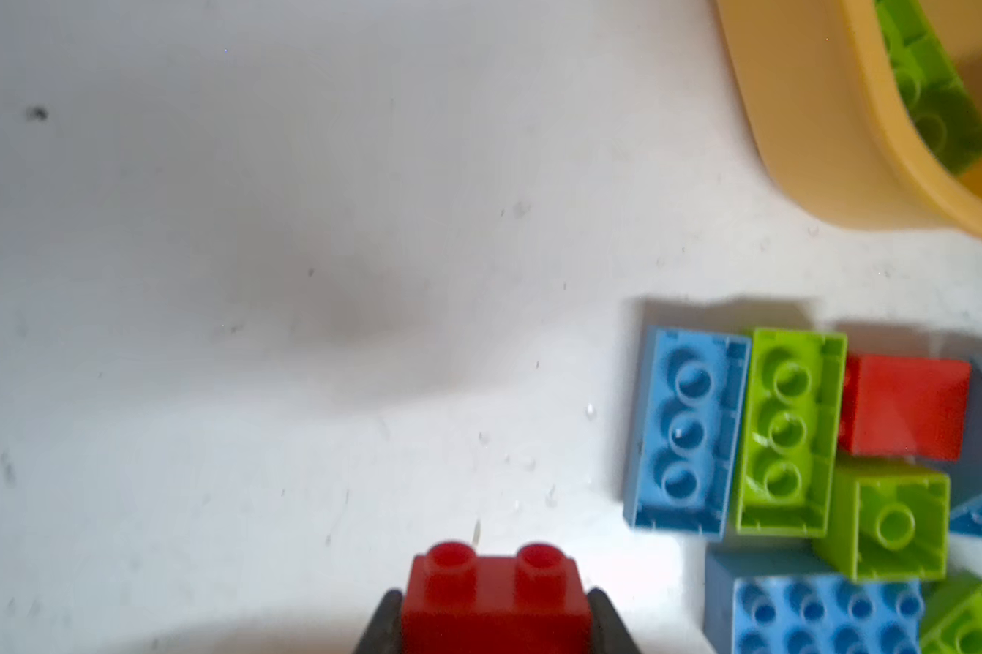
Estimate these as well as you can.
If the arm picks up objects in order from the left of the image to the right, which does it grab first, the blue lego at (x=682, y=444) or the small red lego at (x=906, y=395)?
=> the blue lego
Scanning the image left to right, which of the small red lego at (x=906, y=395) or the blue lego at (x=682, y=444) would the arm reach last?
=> the small red lego
